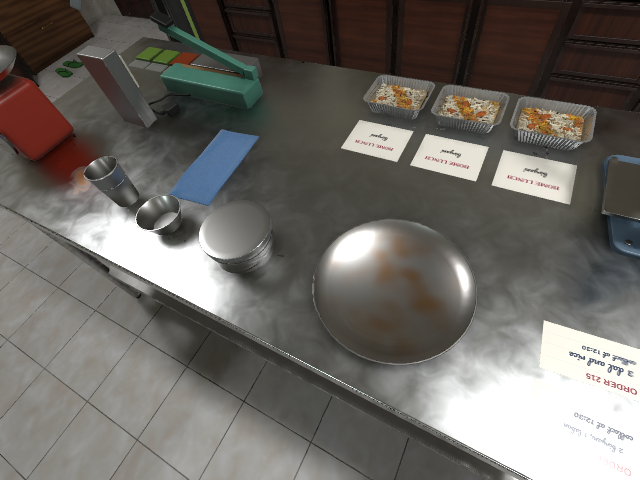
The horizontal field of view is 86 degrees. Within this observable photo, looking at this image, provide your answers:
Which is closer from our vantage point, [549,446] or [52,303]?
[549,446]

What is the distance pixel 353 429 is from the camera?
4.010ft

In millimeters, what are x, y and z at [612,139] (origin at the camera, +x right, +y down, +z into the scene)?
(618, -212, 719)

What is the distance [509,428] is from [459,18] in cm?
196.2

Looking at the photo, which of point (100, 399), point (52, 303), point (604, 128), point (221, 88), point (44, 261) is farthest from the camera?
point (44, 261)

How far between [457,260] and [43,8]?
4.205 metres

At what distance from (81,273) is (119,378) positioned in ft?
2.195

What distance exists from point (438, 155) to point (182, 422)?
51.78 inches

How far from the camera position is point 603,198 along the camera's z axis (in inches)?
24.48

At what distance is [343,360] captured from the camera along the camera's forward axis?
540mm

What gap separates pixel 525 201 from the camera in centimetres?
66.1

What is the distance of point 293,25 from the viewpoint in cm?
222.9

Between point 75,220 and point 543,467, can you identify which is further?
point 75,220

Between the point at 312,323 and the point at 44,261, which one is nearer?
the point at 312,323

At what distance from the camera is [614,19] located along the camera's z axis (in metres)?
1.485

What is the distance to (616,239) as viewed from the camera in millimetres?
577

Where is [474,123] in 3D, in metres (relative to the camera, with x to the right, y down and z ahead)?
(0.343, -0.259, 0.757)

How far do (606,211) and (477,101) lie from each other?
37.2cm

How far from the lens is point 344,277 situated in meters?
0.619

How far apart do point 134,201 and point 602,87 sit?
216.1 cm

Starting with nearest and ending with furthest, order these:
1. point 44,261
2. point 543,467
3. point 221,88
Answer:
point 543,467
point 221,88
point 44,261

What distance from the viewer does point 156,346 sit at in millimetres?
1501

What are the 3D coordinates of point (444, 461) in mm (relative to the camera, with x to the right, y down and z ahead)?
(415, 738, 1135)
